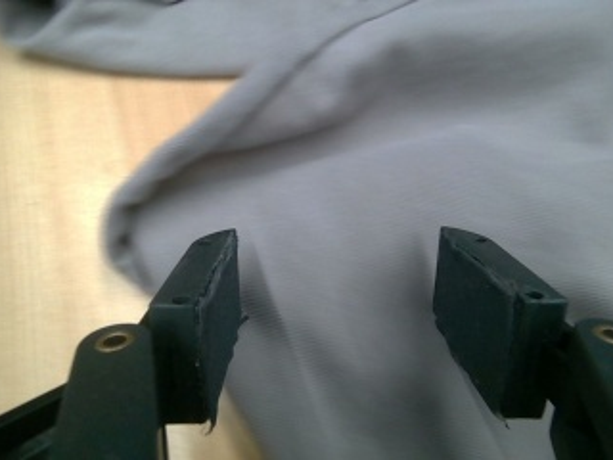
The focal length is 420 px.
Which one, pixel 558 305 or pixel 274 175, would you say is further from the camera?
pixel 274 175

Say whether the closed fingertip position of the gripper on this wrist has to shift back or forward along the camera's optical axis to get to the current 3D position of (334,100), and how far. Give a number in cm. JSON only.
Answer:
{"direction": "forward", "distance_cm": 3.5}

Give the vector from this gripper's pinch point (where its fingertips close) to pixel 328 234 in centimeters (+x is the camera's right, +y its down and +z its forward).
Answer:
(-0.2, -0.5, 1.2)

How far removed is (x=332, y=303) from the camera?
0.363 feet

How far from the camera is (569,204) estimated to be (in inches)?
5.25

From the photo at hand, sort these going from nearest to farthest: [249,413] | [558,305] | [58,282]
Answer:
[558,305] < [249,413] < [58,282]

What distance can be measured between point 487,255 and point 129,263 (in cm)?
9.4

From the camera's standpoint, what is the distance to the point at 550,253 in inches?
4.87

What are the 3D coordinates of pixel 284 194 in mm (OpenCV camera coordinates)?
(-7, -11, 135)

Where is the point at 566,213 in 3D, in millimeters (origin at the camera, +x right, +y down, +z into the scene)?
(82, -5, 131)

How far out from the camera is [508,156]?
0.146 meters

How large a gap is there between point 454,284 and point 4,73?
0.182 m

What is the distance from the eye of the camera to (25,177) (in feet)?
0.472

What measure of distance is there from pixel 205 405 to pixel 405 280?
2.60 inches

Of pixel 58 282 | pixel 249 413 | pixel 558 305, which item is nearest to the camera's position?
pixel 558 305

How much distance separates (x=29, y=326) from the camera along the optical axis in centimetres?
12.3

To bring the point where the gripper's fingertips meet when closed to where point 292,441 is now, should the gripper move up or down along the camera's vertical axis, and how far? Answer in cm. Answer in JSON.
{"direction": "down", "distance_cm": 4.1}

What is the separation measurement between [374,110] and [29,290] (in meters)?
0.132

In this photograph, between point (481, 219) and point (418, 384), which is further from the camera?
point (481, 219)

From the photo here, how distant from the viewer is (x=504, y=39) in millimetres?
161

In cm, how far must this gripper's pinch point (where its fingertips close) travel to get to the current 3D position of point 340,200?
2.6

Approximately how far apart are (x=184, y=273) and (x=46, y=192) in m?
0.094

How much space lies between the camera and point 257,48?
16.7 centimetres

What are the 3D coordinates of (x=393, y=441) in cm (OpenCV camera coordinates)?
(2.0, 4.9, 9.5)

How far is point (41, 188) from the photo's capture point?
5.60 inches

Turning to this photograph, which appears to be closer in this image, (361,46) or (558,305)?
(558,305)
